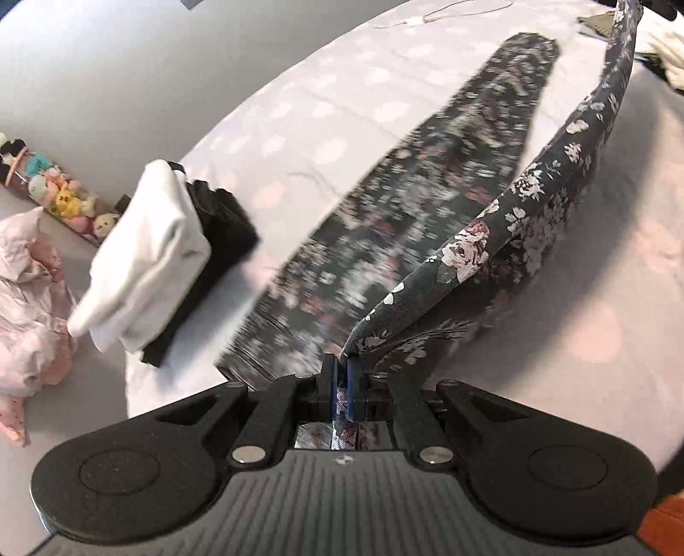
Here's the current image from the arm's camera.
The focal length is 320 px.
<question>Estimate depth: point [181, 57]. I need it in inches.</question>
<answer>48.6 in</answer>
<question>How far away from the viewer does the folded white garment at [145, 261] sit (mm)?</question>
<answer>370 mm</answer>
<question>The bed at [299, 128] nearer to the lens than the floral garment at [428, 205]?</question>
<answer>Nope</answer>
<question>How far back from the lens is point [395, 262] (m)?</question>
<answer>0.358 m</answer>
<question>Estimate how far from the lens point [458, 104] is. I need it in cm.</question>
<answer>43.7 cm</answer>
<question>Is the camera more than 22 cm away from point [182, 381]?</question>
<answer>Yep</answer>
